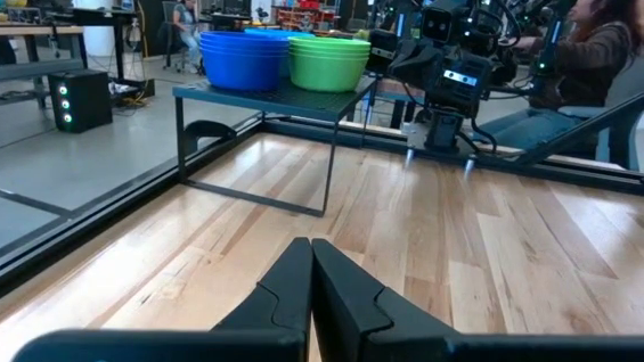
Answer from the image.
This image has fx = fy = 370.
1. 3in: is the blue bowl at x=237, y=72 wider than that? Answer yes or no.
No
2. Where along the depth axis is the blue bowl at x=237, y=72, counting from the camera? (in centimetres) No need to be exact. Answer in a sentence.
Measured from the camera, the blue bowl at x=237, y=72 is 45cm away.
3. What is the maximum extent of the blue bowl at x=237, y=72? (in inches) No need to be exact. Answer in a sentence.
The longest visible dimension of the blue bowl at x=237, y=72 is 4in.
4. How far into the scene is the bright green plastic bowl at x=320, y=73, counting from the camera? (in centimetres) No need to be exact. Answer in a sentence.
The distance from the camera to the bright green plastic bowl at x=320, y=73 is 49cm.
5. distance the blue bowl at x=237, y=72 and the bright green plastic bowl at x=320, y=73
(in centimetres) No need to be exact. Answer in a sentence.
The blue bowl at x=237, y=72 and the bright green plastic bowl at x=320, y=73 sit about 11cm from each other.
